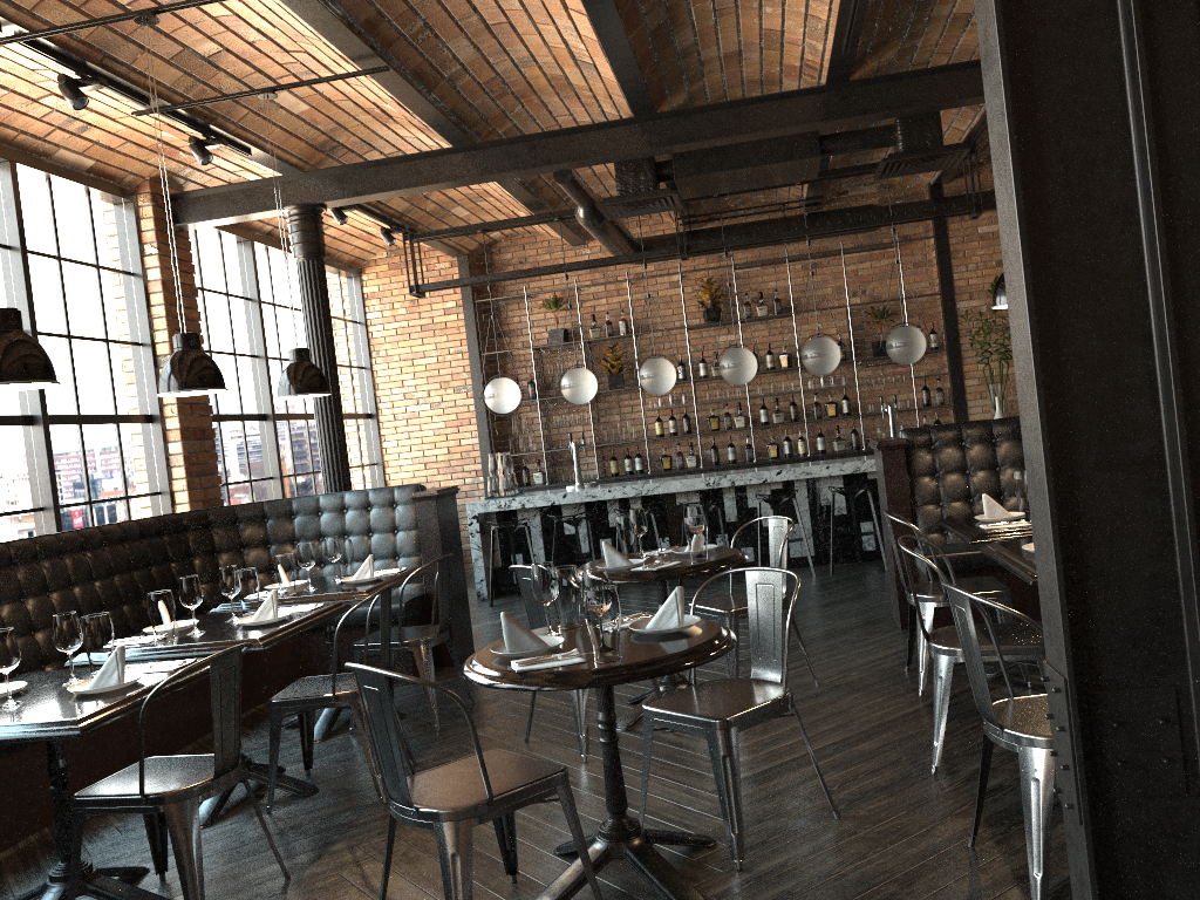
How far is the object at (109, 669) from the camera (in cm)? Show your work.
Edges: (65, 687), (125, 653)
Physical size: about 22.7 cm
Size in pixels = sqrt((125 - 65)^2 + (687 - 653)^2) = 69 px
Focal length: about 1040 px
Distance = focal length * physical size / size in pixels = 1040 * 22.7 / 69 = 342.1 cm
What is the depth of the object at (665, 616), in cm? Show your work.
Edges: (632, 638), (684, 596)
Physical size: about 21.4 cm
Size in pixels = sqrt((684 - 632)^2 + (638 - 596)^2) = 67 px
Distance = focal length * physical size / size in pixels = 1040 * 21.4 / 67 = 332.2 cm
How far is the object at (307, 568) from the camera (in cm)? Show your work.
Edges: (307, 541), (311, 590)
Physical size: about 26.3 cm
Size in pixels = sqrt((311 - 307)^2 + (590 - 541)^2) = 49 px
Distance = focal length * physical size / size in pixels = 1040 * 26.3 / 49 = 558.2 cm
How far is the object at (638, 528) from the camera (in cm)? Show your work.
Edges: (638, 508), (640, 555)
Physical size: about 23.8 cm
Size in pixels = sqrt((640 - 638)^2 + (555 - 508)^2) = 47 px
Distance = focal length * physical size / size in pixels = 1040 * 23.8 / 47 = 526.6 cm
